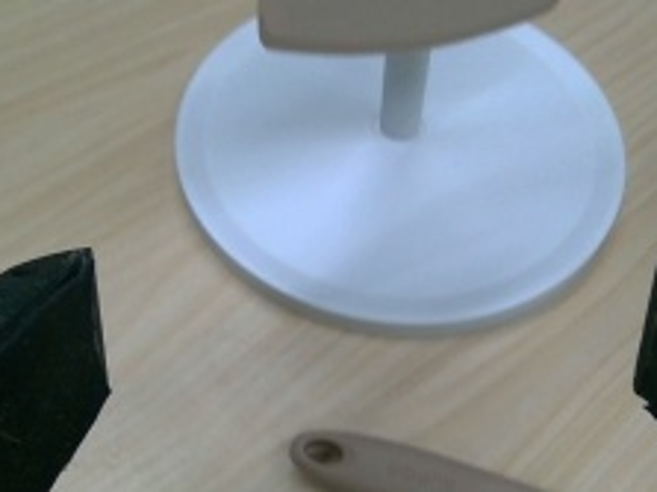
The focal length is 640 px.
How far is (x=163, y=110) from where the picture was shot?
323 millimetres

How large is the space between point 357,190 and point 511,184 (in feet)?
0.226

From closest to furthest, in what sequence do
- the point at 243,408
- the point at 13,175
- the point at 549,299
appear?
1. the point at 243,408
2. the point at 549,299
3. the point at 13,175

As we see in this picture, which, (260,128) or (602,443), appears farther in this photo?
(260,128)

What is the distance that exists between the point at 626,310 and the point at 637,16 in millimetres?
200

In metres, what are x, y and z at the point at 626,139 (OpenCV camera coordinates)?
(0.147, -0.052, 0.318)

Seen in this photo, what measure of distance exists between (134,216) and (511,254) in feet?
0.541

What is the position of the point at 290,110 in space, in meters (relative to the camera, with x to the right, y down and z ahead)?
(-0.018, -0.064, 0.309)

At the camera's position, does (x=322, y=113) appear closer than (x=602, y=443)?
No

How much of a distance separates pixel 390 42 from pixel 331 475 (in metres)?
0.143

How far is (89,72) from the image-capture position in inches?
13.27

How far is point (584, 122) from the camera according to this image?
310 millimetres

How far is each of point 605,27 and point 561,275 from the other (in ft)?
0.599

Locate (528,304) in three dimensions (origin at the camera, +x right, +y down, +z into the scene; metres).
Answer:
(0.081, 0.024, 0.256)

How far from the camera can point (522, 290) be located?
256 mm

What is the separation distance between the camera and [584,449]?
23.1cm

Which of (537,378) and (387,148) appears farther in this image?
(387,148)

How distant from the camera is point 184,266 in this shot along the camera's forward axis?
0.271 m

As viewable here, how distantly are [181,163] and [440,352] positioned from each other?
14.1 cm

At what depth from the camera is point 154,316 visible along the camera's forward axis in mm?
258

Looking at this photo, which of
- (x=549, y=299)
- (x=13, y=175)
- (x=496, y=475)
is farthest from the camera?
(x=13, y=175)

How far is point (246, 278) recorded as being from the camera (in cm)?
26.6

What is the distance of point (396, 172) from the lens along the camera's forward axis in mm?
289
